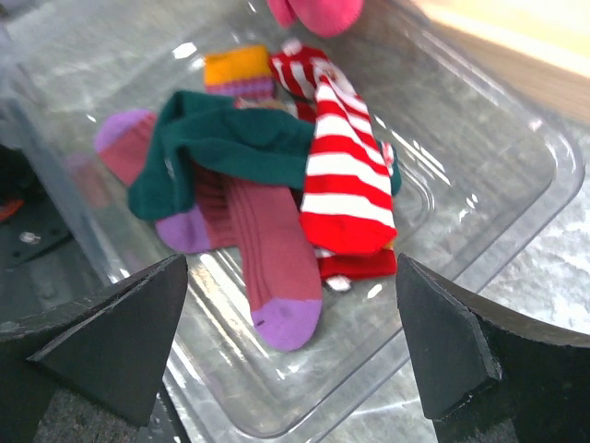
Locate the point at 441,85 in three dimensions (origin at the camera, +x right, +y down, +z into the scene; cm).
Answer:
(14.5, -14.0, 37.5)

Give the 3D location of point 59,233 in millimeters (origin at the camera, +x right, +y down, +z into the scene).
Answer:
(-236, 14, 349)

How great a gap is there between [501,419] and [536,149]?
1.130ft

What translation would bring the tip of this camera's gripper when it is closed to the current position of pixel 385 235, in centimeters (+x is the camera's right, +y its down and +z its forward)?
(6.5, -0.7, 10.8)

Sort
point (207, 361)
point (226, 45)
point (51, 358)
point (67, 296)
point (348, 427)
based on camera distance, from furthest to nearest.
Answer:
point (226, 45)
point (67, 296)
point (207, 361)
point (348, 427)
point (51, 358)

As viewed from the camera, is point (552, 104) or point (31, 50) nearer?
point (552, 104)

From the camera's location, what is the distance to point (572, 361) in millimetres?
51

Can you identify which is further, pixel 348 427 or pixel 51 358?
pixel 348 427

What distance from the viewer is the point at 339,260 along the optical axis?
299mm

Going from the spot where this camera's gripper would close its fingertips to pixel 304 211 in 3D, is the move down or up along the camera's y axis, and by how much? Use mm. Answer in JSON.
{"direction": "up", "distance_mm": 25}

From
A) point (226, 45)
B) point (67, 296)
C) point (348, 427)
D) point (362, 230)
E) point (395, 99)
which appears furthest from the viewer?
point (226, 45)

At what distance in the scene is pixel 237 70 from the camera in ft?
1.281

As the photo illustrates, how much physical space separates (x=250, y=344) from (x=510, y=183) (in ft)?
0.904

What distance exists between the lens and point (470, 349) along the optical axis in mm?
82

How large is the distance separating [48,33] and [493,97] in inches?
21.19

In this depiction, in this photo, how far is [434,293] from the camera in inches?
4.12

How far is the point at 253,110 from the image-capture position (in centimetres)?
28.5

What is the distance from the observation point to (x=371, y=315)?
305 mm

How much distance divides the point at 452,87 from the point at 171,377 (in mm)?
385

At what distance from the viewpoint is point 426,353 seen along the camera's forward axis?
0.111 meters

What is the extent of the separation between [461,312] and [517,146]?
32.0 centimetres

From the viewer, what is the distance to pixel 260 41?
1.366 feet

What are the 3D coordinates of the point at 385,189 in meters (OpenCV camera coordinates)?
(0.064, -0.023, 0.279)

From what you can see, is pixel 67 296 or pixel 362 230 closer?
pixel 362 230

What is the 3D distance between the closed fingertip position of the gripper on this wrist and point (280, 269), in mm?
147

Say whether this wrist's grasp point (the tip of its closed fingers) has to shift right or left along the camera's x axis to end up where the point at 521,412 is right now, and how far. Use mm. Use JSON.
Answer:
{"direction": "right", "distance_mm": 45}

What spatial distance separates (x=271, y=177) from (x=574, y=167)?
21.2 cm
